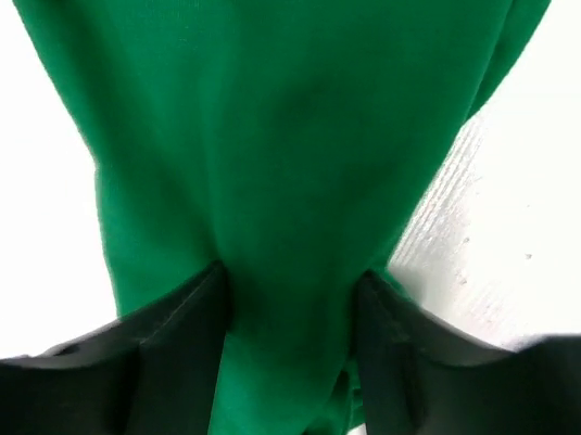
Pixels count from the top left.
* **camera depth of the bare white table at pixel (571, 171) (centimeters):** 13.9
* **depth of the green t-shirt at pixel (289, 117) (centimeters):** 11.7
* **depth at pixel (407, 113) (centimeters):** 11.8
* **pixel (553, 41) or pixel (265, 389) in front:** pixel (553, 41)
